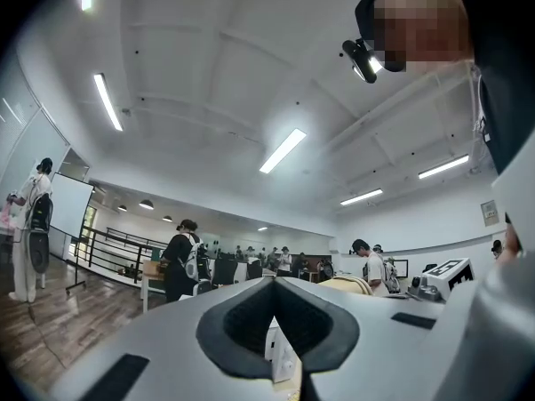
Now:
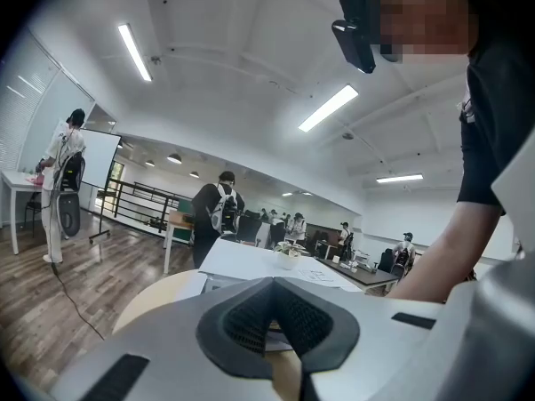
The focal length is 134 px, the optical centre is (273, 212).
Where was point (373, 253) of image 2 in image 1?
[354, 271]
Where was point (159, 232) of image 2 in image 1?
[135, 282]
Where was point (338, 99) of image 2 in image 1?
[290, 141]
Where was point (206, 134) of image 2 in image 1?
[175, 181]
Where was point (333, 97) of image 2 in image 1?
[286, 140]
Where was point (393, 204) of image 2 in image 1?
[361, 221]
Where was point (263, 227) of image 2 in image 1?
[240, 267]
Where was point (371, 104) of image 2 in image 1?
[322, 139]
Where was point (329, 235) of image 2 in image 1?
[309, 262]
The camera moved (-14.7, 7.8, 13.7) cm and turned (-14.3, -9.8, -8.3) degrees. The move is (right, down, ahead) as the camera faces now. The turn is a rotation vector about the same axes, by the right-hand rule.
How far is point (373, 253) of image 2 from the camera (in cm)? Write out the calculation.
Same point in image 1: (354, 271)
Lens distortion: too large to triangulate
Depth: about 410.0 cm
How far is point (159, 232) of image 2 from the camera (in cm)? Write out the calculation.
Same point in image 1: (135, 282)
Lens distortion: too large to triangulate
Depth: about 270.6 cm
